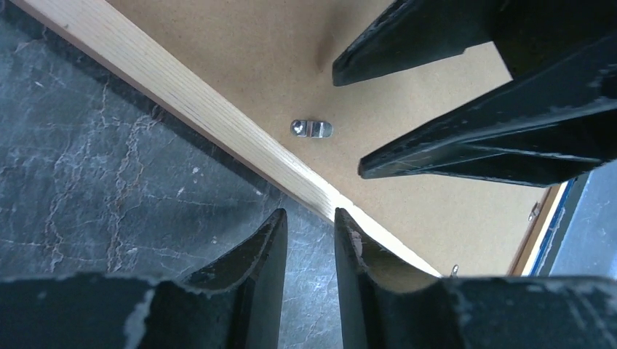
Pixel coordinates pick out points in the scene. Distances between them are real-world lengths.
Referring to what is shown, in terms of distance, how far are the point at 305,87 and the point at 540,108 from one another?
0.308 ft

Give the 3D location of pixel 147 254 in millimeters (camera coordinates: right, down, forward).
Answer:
(-69, 33, 131)

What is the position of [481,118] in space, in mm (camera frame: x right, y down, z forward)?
(51, -17, 95)

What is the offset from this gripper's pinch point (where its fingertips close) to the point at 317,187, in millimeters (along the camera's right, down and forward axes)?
(4, -13, 6)

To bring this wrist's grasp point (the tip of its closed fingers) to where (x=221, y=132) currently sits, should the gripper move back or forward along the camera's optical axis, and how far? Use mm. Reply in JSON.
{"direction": "back", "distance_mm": 27}

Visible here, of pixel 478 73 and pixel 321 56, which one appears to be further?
pixel 478 73

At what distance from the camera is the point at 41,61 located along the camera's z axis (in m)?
0.101

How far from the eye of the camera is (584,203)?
0.451 m

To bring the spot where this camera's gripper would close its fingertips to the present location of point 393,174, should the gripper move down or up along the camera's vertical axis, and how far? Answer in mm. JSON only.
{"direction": "up", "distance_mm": 19}

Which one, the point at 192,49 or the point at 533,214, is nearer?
the point at 192,49

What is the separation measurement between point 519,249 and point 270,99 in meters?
0.326

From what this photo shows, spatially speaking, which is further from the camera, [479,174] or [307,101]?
[307,101]

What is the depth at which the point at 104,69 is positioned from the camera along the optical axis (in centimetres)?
11.1

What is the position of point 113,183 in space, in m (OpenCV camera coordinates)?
(-0.077, 0.003, 0.119)

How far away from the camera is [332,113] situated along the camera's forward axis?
0.160m

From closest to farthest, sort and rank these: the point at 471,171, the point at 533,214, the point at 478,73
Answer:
the point at 471,171 < the point at 478,73 < the point at 533,214

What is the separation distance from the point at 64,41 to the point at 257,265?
98 mm

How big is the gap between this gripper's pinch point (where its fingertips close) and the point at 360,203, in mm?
45

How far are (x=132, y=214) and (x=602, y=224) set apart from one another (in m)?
0.688

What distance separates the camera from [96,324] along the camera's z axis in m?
0.031

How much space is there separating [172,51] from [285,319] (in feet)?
0.487

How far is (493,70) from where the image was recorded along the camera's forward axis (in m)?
0.237

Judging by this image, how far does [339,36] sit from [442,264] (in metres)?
0.189

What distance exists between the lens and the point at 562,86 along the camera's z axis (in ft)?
0.266

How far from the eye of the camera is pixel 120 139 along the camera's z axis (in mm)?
118

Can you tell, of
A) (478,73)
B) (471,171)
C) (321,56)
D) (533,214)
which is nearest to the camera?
(471,171)

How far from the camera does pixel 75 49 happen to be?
0.345 ft
